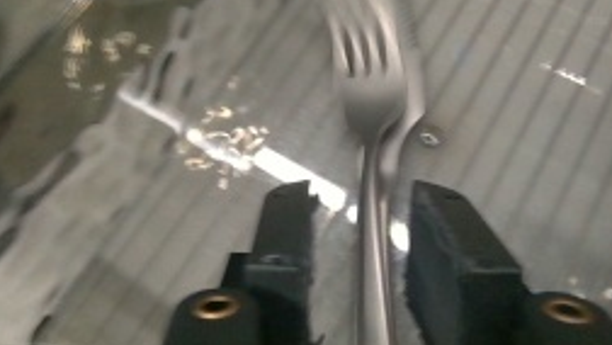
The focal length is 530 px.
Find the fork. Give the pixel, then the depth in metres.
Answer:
(375, 246), 0.163 metres

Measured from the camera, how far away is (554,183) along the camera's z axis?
0.578 feet

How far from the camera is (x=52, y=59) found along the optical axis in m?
0.197

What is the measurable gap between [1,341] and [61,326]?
0.064 feet

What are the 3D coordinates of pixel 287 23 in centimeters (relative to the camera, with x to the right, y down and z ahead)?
(-0.7, -5.6, 20.1)

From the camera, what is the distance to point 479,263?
7.4 centimetres

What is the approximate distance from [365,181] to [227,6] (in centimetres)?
8.8

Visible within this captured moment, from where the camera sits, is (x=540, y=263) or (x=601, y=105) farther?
(x=601, y=105)

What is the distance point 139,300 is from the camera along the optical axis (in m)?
0.166

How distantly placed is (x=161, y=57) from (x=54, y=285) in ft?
0.287

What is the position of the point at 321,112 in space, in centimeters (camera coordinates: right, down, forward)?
(0.6, -2.1, 18.7)

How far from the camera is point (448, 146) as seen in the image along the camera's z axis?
183 millimetres

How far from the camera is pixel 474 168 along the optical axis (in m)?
0.179

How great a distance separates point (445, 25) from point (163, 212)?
12.5 cm

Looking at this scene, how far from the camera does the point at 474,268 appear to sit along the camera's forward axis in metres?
0.073

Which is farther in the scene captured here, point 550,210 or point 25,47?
point 25,47

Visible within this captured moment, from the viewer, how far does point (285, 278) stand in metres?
0.077

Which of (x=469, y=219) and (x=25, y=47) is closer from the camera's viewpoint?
(x=469, y=219)
